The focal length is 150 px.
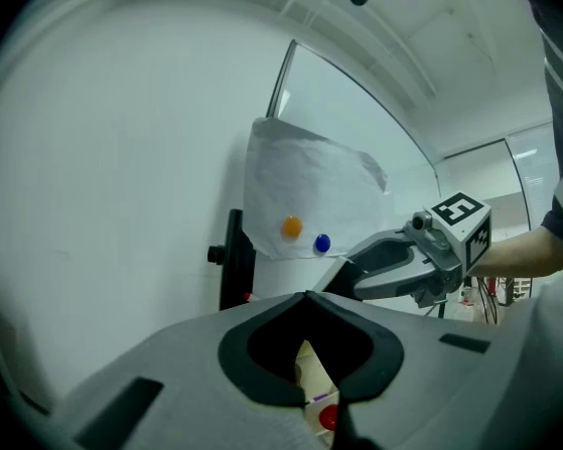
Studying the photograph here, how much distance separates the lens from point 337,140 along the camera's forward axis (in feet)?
0.94

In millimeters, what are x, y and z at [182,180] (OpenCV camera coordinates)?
(-127, -55, 176)

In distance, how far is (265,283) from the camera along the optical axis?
0.20 meters

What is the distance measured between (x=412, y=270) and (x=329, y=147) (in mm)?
237

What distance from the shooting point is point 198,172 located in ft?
0.60

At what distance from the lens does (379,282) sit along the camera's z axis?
0.451 feet

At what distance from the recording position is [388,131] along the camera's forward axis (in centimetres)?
43.2

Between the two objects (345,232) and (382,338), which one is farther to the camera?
(345,232)

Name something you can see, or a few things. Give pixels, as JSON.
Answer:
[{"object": "box", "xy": [309, 375]}]

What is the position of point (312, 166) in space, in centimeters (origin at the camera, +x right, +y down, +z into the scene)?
(5.1, -9.9, 24.1)

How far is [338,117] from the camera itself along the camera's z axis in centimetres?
30.4

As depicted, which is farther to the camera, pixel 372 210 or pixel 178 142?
pixel 372 210

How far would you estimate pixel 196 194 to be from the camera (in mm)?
181

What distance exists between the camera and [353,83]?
1.264 ft

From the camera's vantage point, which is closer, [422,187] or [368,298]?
[368,298]

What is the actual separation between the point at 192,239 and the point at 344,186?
258 mm

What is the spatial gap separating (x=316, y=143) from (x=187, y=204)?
0.22 meters

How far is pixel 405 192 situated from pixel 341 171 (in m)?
0.34
